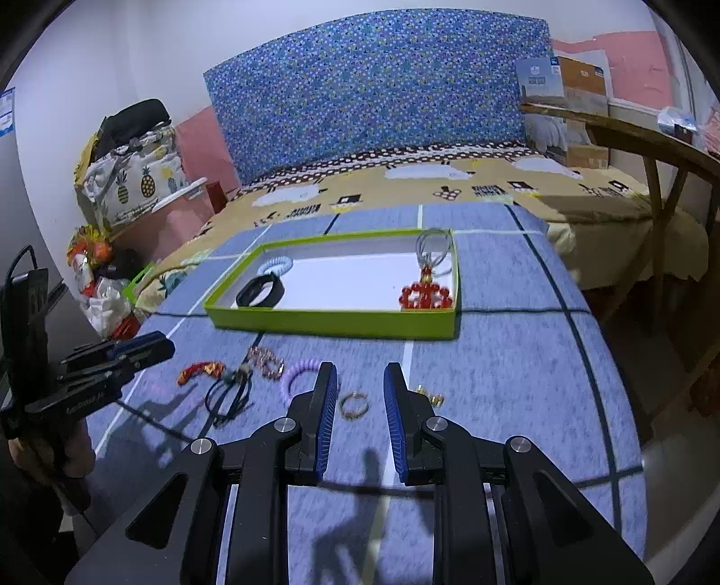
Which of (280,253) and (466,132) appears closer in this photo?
(280,253)

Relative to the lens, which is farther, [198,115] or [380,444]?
[198,115]

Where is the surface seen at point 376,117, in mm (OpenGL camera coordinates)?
(97, 948, -1197)

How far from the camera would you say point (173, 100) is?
110.1cm

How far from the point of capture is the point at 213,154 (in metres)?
1.353

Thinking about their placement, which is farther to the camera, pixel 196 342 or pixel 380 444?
pixel 196 342

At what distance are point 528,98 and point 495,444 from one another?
61.14 inches

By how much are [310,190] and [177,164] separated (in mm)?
691

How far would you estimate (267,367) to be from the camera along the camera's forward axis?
0.791ft

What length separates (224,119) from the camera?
4.023 feet

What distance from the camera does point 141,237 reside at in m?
0.955

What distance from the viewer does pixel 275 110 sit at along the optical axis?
1202mm

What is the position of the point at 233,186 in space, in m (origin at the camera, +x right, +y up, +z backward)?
(-0.768, 0.714, -1.485)

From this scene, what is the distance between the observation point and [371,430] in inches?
6.96

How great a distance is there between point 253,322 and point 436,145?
1389 mm

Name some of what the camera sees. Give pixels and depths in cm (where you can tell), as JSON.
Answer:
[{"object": "red bead ornament", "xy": [425, 295], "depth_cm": 25.0}, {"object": "clear ring", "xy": [433, 250]}, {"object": "black band", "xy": [256, 288]}, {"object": "black cord", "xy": [227, 398]}, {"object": "purple coil bracelet", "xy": [299, 374]}, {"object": "pink chain", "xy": [266, 360]}]

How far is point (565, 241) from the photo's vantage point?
0.477m

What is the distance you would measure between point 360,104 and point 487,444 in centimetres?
151.7
